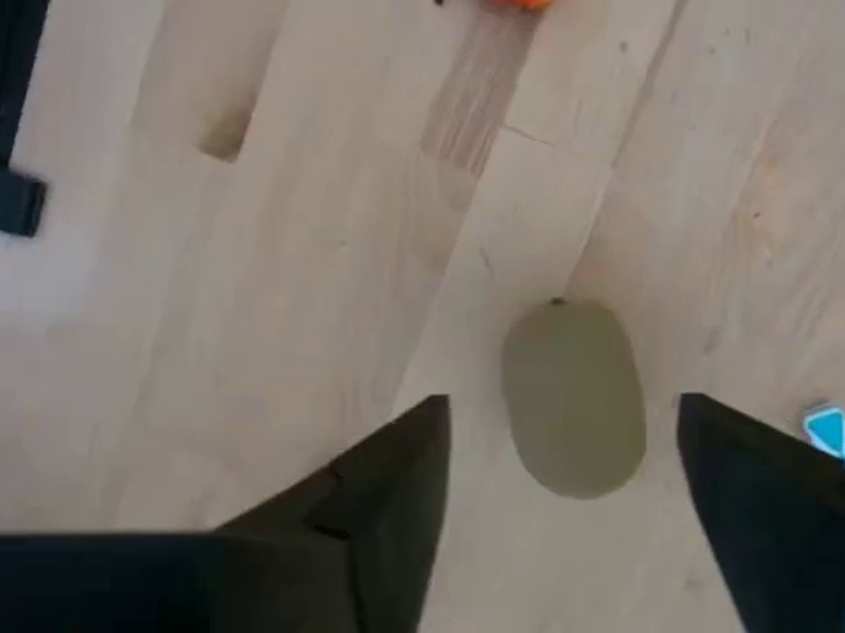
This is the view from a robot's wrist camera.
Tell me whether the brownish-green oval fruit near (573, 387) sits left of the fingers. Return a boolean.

False

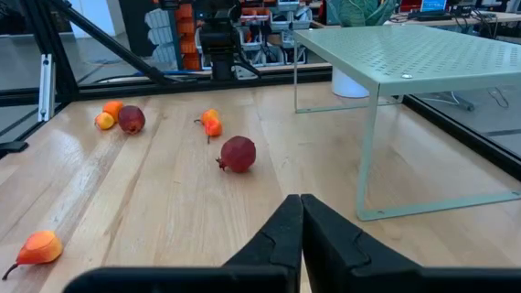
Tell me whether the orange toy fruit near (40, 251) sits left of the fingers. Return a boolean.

True

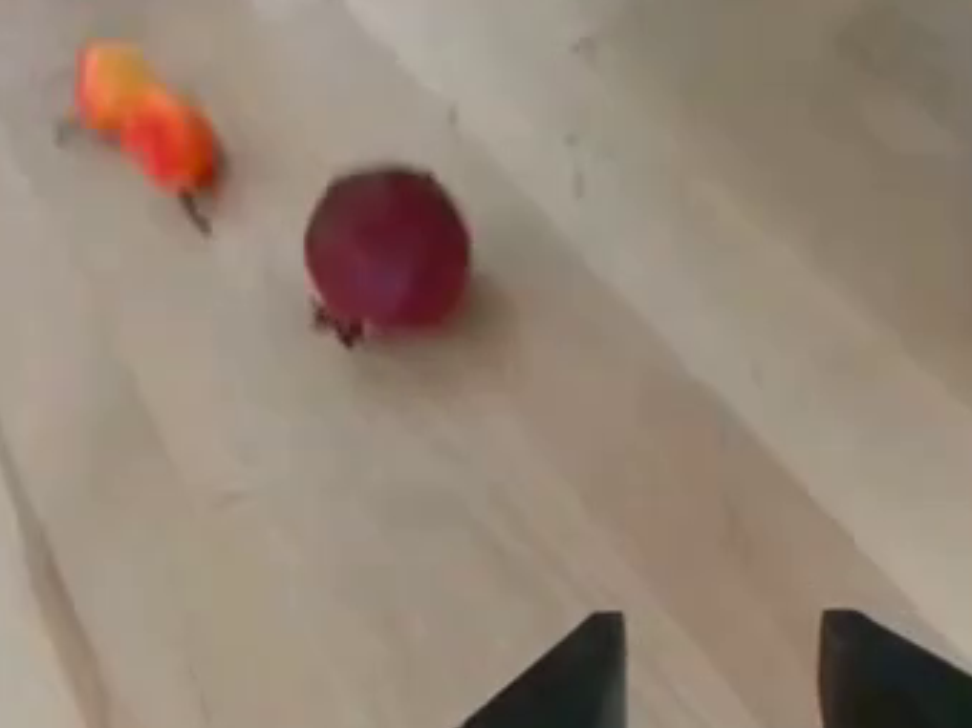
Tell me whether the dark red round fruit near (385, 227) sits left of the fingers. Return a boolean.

True

